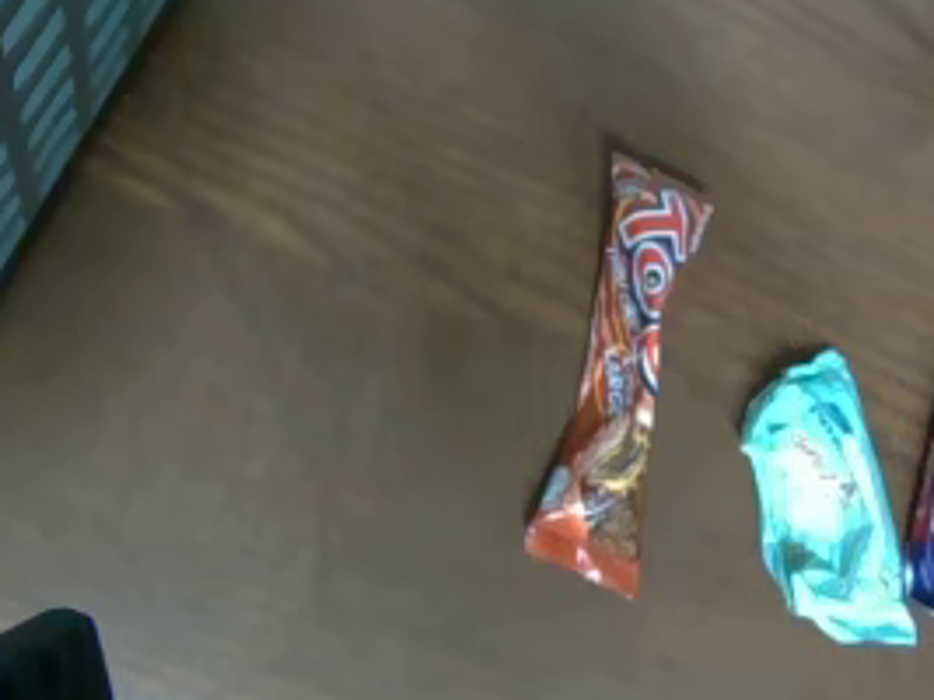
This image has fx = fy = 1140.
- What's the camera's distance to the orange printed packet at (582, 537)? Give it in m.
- approx. 0.443 meters
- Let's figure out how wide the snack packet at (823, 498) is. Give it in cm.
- approx. 5.3 centimeters
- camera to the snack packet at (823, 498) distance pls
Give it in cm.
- approx. 46.4 centimeters
